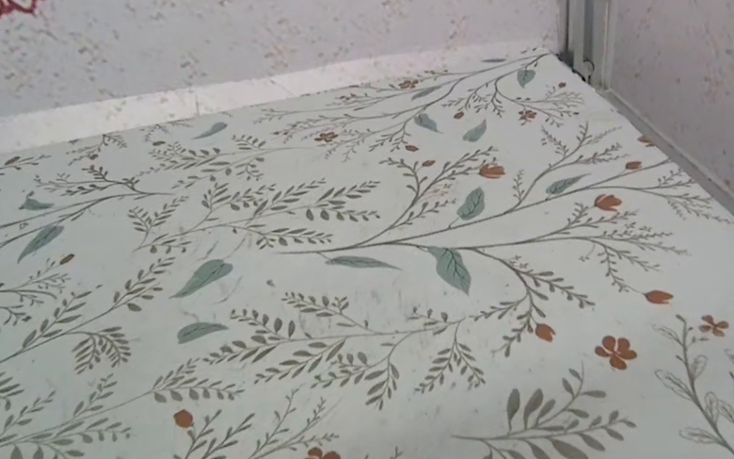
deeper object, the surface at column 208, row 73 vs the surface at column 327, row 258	surface at column 208, row 73
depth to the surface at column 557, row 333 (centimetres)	27.3
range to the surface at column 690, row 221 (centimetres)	31.4
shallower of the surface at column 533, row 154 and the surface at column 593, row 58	surface at column 533, row 154
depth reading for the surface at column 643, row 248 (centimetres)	30.5
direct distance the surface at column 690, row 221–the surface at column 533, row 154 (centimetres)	10.8
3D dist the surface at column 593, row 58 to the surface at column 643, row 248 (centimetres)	28.3
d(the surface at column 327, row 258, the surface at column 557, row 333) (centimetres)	12.8
